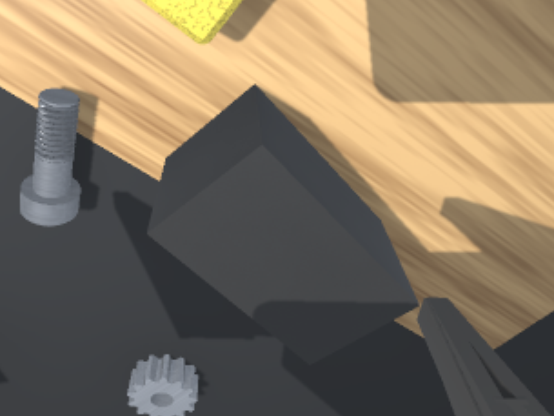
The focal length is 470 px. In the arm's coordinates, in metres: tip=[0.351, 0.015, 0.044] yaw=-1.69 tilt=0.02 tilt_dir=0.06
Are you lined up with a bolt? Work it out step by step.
Bolt: at (53, 162)
Where the gripper would land: (187, 215)
Gap right in the image ≈ -0.043 m
Gap up in the image ≈ 0.000 m
Image right, in the arm's axes = (cos(yaw), sin(yaw)) = (cos(-1.69), sin(-1.69)) = (-0.119, -0.993)
Image up, in the arm's axes = (-sin(yaw), cos(yaw)) = (0.993, -0.119)
Move = gap right · image right + gap up · image up = -0.043 · (-0.119, -0.993) + 0.000 · (0.993, -0.119) = (0.005, 0.043) m
Goal = tip + move = (0.351, 0.015) + (0.005, 0.043) = (0.356, 0.058) m
Length of the move = √(0.005² + 0.043²) = 0.043 m
Lined up (within 0.02 m)? 0.043 ≥ 0.02, so no
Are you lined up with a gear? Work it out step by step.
Gear: at (162, 380)
Where the gripper would land: (187, 215)
Gap right in the image ≈ -0.016 m
Gap up in the image ≈ -0.110 m
Image right, in the arm's axes = (cos(yaw), sin(yaw)) = (cos(-1.69), sin(-1.69)) = (-0.119, -0.993)
Image up, in the arm's axes = (-sin(yaw), cos(yaw)) = (0.993, -0.119)
Move = gap right · image right + gap up · image up = -0.016 · (-0.119, -0.993) + (-0.110) · (0.993, -0.119) = (-0.107, 0.029) m
Goal = tip + move = (0.351, 0.015) + (-0.107, 0.029) = (0.244, 0.044) m
Length of the move = √((-0.107)² + 0.029²) = 0.111 m
Lined up (within 0.02 m)? 0.111 ≥ 0.02, so no
